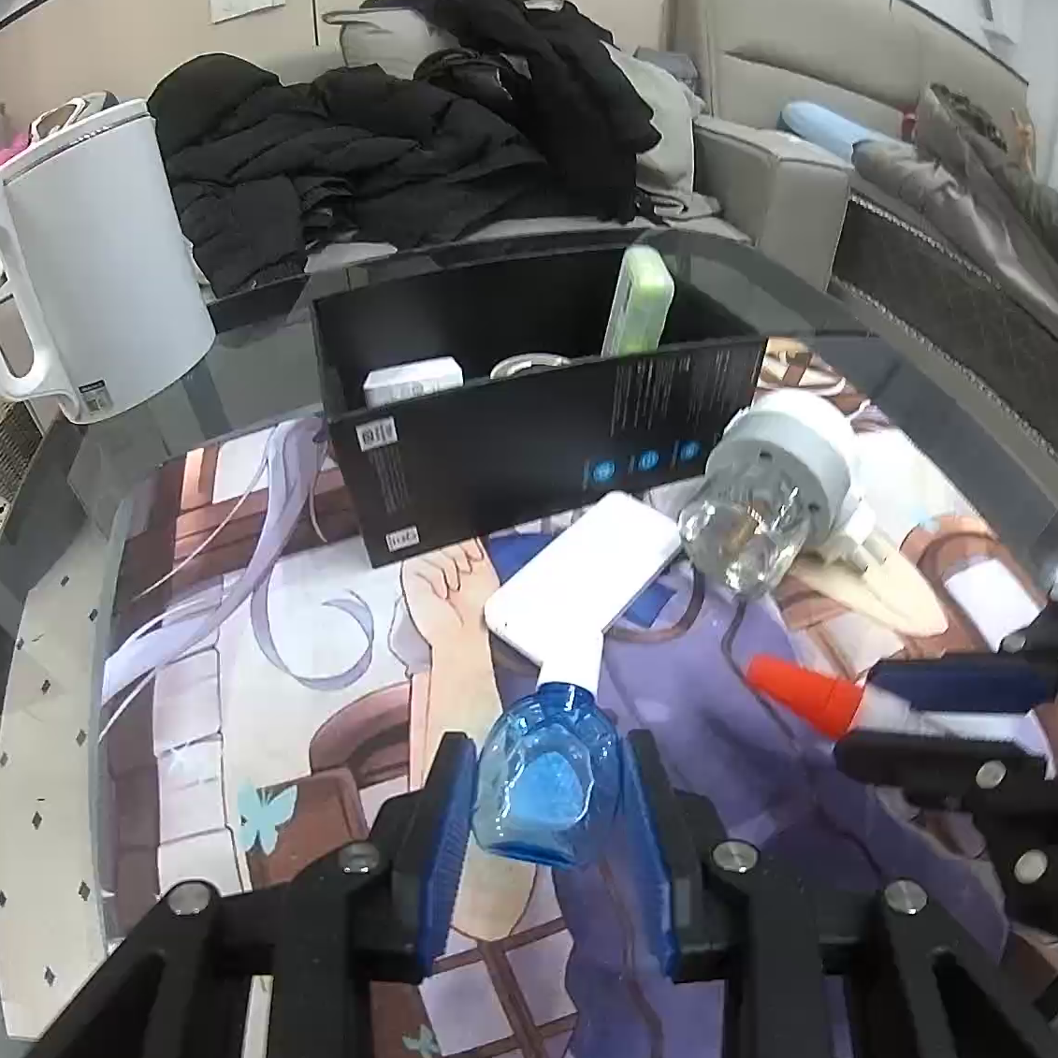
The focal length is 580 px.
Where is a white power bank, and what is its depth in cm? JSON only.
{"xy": [580, 582], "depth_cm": 21.0}
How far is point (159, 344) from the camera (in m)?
0.31
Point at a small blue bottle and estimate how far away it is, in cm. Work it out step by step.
Location: (549, 763)
Edge pixels: (486, 740), (620, 754)
Size in the image = sqrt((620 - 486)**2 + (754 - 740)**2) = 135 px
Real size ~ 2.8 cm
Distance = focal length * real size / size in the image = 580 * 2.8 / 135 = 12.0 cm
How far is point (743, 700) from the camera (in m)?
0.19
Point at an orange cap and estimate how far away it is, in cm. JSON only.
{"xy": [824, 701], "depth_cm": 15.2}
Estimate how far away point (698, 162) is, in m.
0.80
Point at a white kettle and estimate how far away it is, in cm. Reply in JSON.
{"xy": [154, 333], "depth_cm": 30.3}
